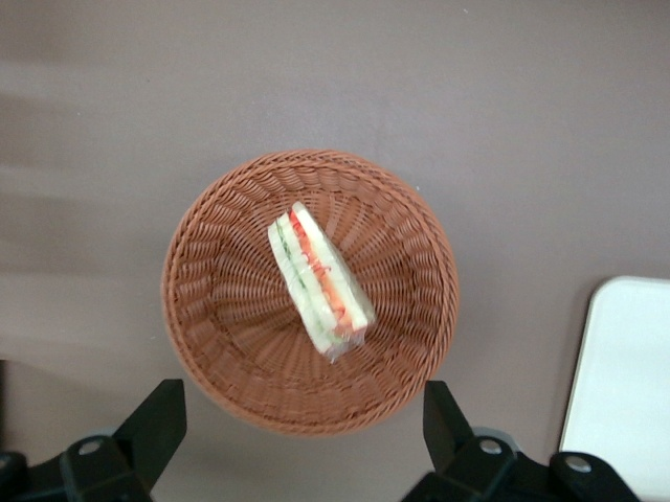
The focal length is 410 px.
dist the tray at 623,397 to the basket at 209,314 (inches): 19.1
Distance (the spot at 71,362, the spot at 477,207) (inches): 19.5
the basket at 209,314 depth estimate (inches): 17.4
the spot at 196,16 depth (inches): 16.1
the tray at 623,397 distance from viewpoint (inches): 18.6
